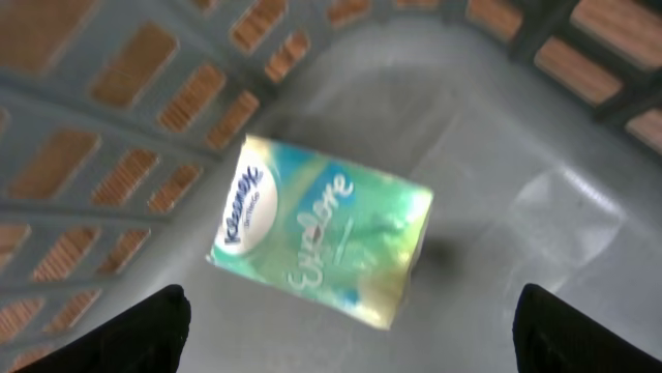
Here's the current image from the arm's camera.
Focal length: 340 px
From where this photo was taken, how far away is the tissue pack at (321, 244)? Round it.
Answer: ~12 centimeters
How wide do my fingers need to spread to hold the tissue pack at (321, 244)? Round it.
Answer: ~5 centimeters
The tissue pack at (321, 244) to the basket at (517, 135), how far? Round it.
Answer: ~9 centimeters
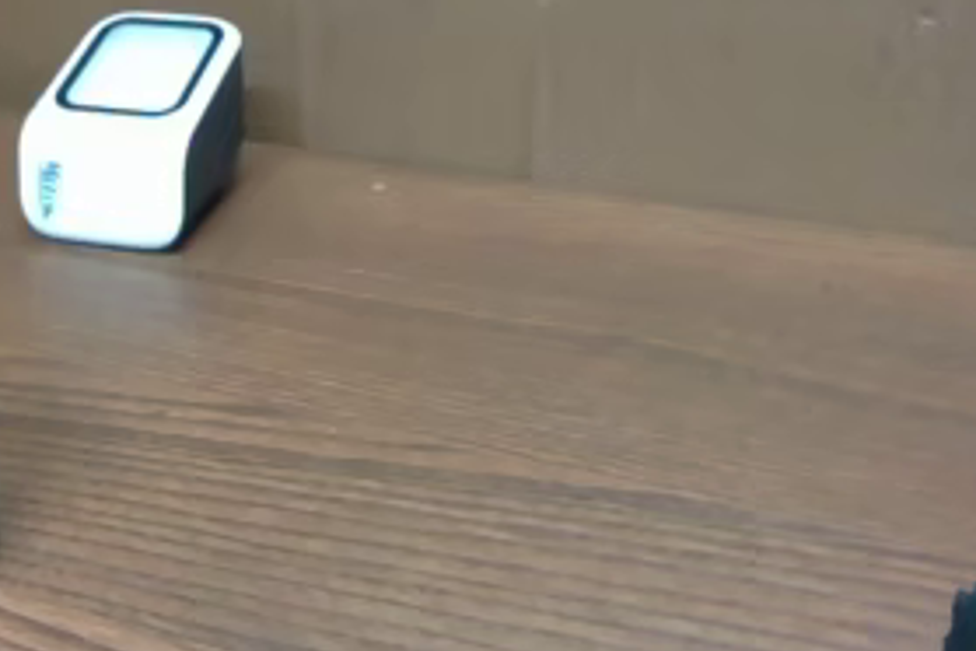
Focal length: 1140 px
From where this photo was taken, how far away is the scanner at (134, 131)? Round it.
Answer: ~56 centimeters
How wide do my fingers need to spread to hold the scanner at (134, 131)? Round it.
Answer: ~12 centimeters
